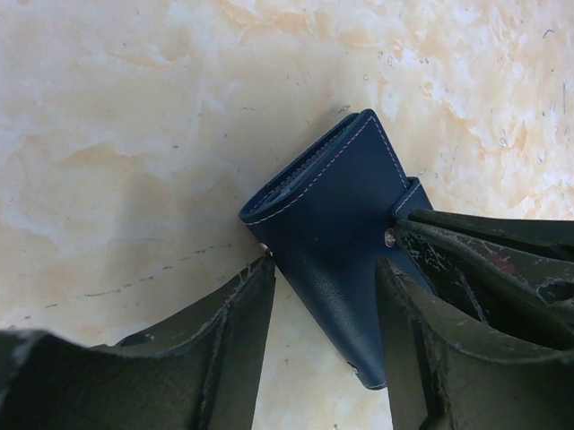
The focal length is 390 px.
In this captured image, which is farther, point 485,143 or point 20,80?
point 485,143

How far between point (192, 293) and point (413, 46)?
15.8 cm

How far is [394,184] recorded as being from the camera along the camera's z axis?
6.47 inches

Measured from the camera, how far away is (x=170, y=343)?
0.07 meters

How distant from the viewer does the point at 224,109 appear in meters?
0.14

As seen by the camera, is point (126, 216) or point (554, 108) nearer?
point (126, 216)

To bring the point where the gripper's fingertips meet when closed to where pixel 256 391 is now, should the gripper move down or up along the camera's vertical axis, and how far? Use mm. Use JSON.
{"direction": "down", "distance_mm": 35}

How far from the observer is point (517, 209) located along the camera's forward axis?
26.3 cm

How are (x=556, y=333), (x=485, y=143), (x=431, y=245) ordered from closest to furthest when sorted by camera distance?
1. (x=556, y=333)
2. (x=431, y=245)
3. (x=485, y=143)

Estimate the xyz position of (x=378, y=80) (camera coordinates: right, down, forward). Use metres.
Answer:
(0.044, -0.064, 0.180)

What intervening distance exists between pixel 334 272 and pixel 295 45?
91 millimetres

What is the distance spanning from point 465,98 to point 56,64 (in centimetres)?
20.0

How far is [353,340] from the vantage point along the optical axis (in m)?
0.16

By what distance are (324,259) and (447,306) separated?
0.06 metres

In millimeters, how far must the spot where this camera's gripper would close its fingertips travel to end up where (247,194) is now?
38

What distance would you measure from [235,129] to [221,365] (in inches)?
3.51

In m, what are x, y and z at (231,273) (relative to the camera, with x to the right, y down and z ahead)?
(-0.020, 0.022, 0.147)

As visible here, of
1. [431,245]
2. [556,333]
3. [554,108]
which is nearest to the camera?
[556,333]

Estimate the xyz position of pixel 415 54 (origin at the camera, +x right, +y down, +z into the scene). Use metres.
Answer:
(0.066, -0.082, 0.192)

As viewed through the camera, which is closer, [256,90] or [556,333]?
[556,333]

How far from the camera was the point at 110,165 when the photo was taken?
0.402 feet

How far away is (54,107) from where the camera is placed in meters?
0.11

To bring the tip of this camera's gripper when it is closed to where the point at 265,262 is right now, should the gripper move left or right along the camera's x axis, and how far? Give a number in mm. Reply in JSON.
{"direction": "left", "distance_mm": 20}

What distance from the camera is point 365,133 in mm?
154

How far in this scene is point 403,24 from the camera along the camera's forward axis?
0.19 meters

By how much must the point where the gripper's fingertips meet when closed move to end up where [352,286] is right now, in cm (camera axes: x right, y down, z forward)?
(1.4, 0.9, 0.4)

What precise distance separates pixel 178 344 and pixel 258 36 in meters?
0.12
